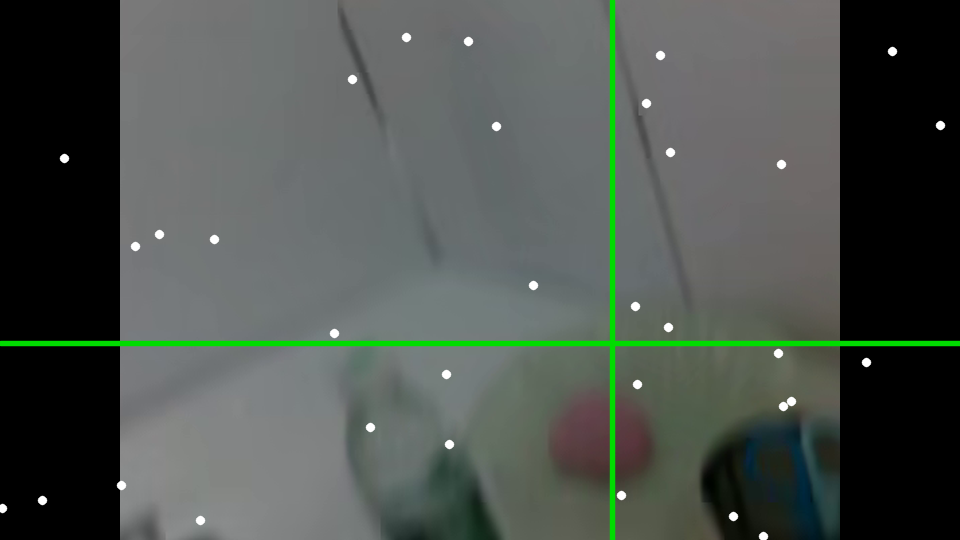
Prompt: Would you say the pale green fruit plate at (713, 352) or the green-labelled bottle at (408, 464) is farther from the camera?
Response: pale green fruit plate

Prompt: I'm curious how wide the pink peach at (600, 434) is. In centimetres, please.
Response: 6.4

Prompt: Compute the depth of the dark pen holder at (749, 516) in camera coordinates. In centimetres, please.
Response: 33.2

